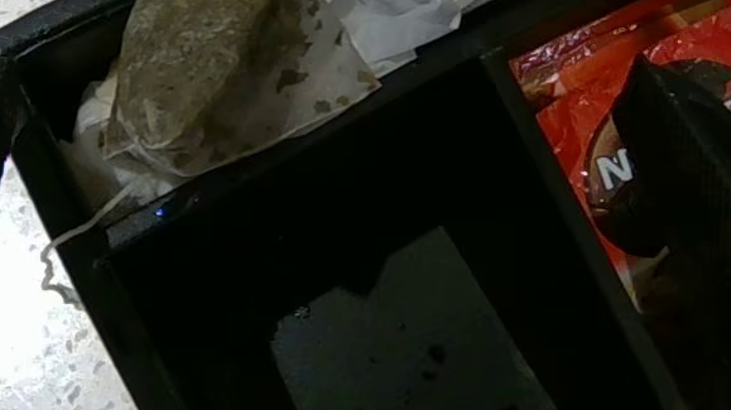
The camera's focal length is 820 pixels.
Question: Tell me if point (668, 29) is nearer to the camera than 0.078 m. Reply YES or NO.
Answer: NO.

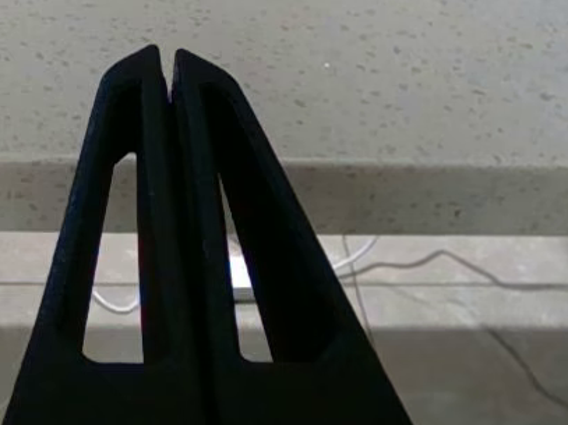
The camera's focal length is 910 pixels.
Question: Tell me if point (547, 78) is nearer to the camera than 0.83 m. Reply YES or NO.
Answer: YES.

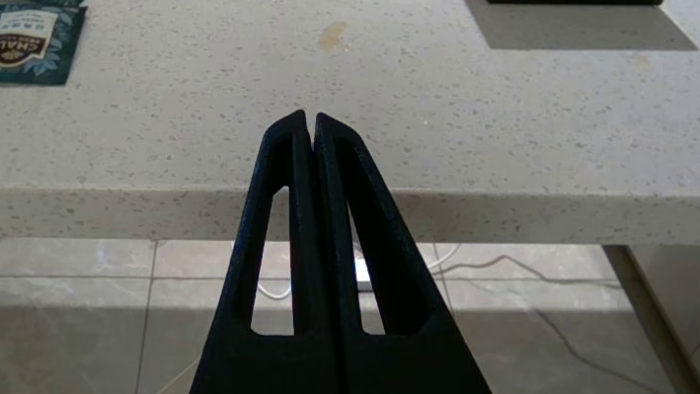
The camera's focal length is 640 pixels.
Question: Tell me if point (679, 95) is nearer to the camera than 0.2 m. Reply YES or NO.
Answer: NO.

